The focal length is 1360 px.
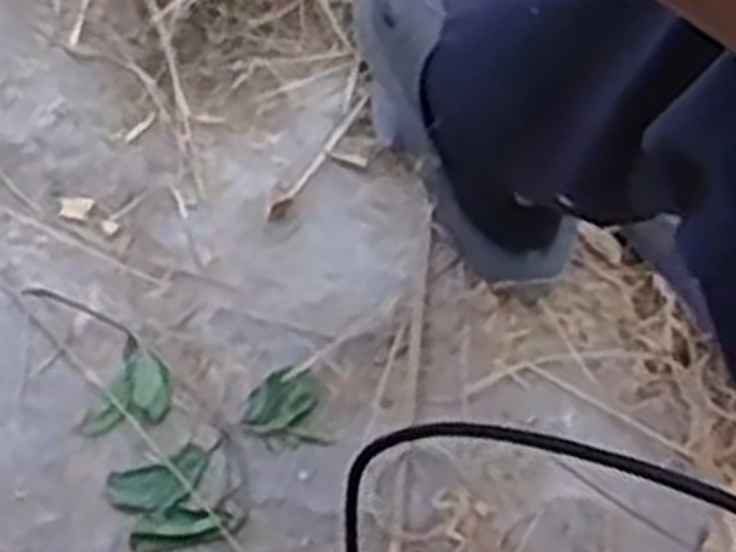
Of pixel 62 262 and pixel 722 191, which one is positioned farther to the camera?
pixel 62 262

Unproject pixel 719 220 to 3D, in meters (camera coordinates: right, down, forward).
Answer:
(0.162, -0.026, 0.641)

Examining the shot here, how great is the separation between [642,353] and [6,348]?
474mm

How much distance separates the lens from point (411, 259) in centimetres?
105.3

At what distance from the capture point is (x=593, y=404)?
40.19 inches

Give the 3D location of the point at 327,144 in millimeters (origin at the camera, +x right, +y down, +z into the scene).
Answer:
(-32, -104, 1069)

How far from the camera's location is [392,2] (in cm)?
105.7

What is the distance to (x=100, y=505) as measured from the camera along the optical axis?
0.962 meters

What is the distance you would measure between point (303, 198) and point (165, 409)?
199mm

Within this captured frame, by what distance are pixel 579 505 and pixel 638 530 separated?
1.74 inches

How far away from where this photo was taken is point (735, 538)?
95.7cm

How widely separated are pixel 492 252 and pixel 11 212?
1.213 feet

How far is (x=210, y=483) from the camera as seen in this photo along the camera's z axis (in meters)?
0.976

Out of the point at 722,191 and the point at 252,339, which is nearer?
the point at 722,191

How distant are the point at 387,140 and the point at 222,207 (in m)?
0.137

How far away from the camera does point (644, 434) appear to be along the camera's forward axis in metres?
1.017

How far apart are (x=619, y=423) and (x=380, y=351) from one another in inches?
7.21

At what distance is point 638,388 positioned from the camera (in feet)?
3.381

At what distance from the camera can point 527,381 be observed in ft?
3.366

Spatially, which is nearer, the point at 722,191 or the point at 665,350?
the point at 722,191

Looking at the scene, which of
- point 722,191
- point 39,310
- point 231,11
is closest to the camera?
point 722,191

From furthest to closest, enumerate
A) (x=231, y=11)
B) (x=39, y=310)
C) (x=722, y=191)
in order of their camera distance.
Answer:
(x=231, y=11) → (x=39, y=310) → (x=722, y=191)

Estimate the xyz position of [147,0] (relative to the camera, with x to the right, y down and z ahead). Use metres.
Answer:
(-0.179, -0.224, 1.095)
